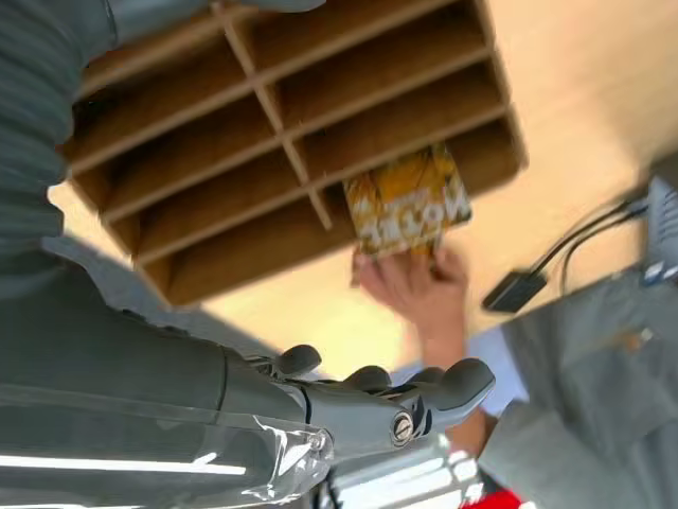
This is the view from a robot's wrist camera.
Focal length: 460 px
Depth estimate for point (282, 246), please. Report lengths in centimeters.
25.1
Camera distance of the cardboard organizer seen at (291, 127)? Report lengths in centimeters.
21.4
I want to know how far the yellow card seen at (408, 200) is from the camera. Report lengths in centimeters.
22.5
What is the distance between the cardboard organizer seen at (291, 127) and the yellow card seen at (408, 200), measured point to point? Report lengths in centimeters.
6.6
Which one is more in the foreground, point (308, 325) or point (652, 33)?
point (652, 33)
